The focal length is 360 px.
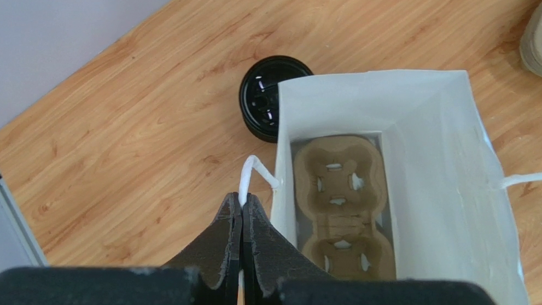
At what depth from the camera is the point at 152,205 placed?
495mm

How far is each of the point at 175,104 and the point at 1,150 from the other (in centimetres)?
29.3

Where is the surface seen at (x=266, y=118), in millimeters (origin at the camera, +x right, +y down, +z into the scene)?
(-7, -39, 412)

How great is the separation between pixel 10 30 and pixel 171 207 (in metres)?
0.29

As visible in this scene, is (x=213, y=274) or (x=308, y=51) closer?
(x=213, y=274)

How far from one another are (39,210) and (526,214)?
26.19 inches

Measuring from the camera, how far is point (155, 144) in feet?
1.66

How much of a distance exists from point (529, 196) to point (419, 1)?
0.29m

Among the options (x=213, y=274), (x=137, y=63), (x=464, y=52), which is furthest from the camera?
(x=137, y=63)

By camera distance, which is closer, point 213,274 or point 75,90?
point 213,274

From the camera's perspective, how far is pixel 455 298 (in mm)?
33

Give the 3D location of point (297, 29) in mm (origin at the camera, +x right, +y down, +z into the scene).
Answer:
(37, -173, 508)

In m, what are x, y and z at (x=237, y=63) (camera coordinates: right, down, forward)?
(-0.050, -0.127, 0.509)

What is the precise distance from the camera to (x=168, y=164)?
500 millimetres

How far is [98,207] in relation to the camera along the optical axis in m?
0.50

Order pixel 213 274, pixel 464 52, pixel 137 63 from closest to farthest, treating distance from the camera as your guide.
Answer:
1. pixel 213 274
2. pixel 464 52
3. pixel 137 63

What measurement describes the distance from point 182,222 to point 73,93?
264 millimetres

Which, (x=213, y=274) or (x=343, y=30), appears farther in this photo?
(x=343, y=30)

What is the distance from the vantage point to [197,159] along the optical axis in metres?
0.50

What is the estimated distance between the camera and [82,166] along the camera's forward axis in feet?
1.67

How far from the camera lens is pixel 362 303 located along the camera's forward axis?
0.104 feet

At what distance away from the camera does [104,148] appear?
1.675ft

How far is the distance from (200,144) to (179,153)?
0.03 meters
